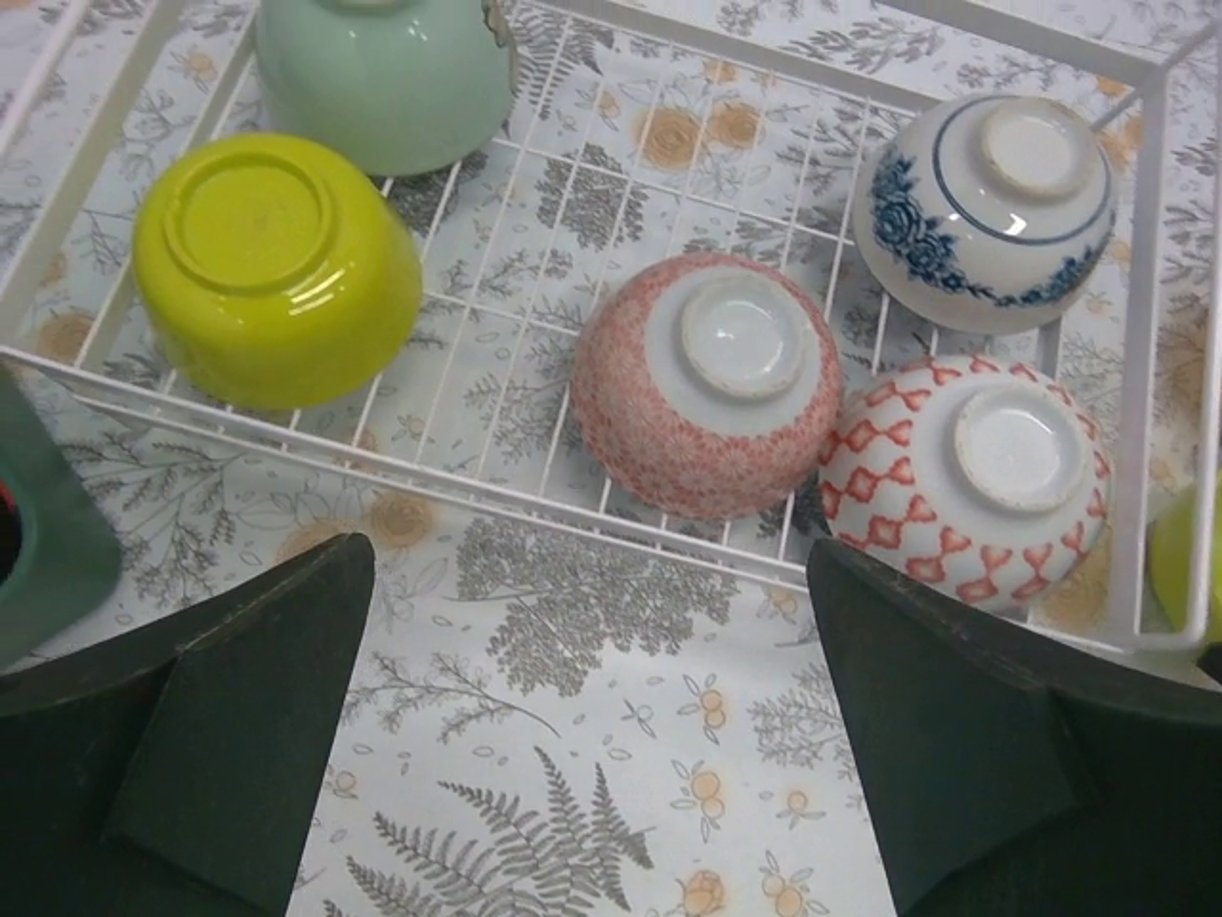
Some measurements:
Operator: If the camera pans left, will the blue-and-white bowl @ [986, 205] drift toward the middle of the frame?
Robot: no
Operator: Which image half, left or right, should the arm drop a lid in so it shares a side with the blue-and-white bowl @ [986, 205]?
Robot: right
